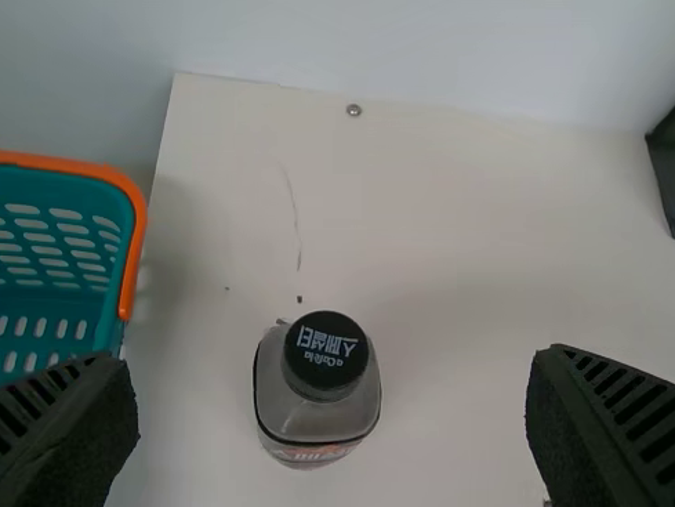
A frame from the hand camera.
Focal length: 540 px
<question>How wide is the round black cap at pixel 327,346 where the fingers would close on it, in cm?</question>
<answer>4 centimeters.</answer>
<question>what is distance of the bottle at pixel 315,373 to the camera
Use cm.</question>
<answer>24 centimeters.</answer>
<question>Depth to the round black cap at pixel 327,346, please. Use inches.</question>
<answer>10 inches.</answer>
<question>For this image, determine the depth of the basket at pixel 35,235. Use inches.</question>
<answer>18 inches.</answer>
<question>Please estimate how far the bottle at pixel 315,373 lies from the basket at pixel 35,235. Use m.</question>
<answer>0.36 meters.</answer>
